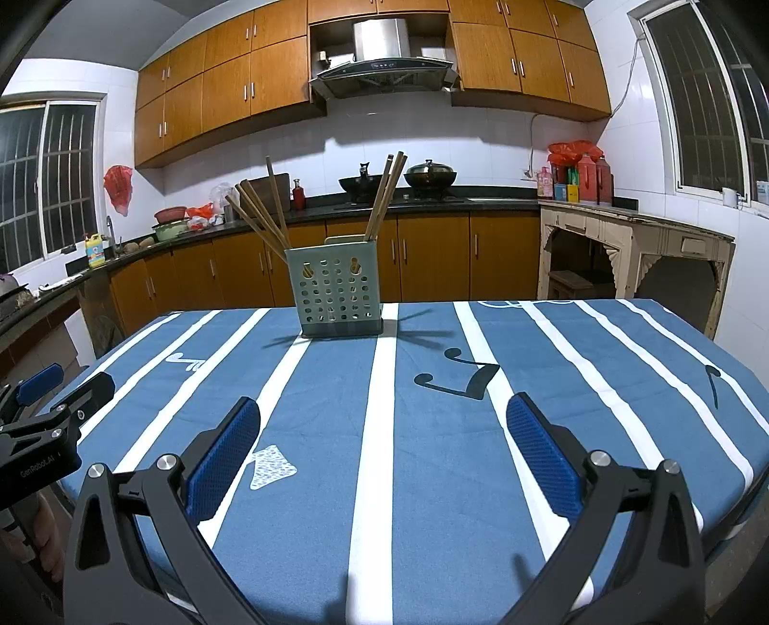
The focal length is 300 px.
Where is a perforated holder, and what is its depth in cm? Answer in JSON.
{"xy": [335, 276], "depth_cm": 42.3}
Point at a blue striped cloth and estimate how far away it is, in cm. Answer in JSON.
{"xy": [412, 513], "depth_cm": 18.2}
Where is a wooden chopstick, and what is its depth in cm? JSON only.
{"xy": [369, 231], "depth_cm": 39.3}
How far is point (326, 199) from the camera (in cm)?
201.4
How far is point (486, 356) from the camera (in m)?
0.379
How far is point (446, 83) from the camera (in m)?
1.553
